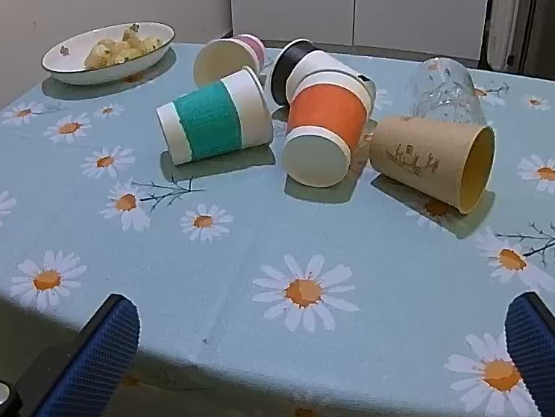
Q: When the brown paper cup at [438, 158] is pulled away from the teal-sleeved cup at [222, 117], which side of the brown paper cup at [438, 158] goes first, right or left?
A: Right
Q: Which side of the brown paper cup at [438, 158] is the teal-sleeved cup at [222, 117] on, left or right?
A: Left
